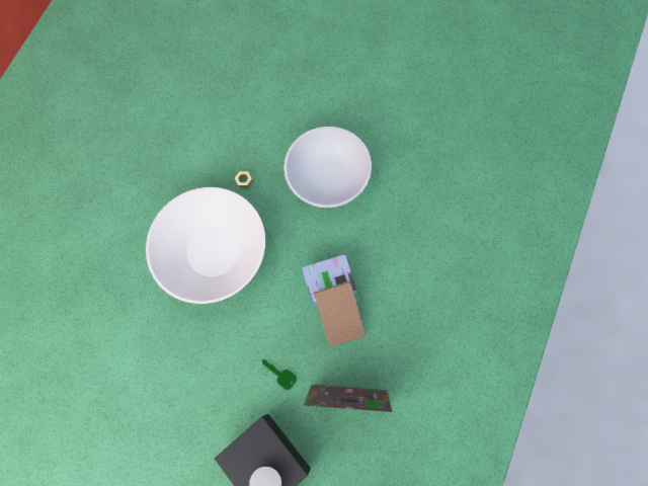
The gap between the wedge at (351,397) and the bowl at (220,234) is 13.7 centimetres.
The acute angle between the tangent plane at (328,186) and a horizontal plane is 0 degrees.
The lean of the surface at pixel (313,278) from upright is 90 degrees.
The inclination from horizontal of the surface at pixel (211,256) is 0 degrees.
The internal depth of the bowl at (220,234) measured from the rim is 3.5 centimetres.
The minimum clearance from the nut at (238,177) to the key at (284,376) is 22.0 centimetres.
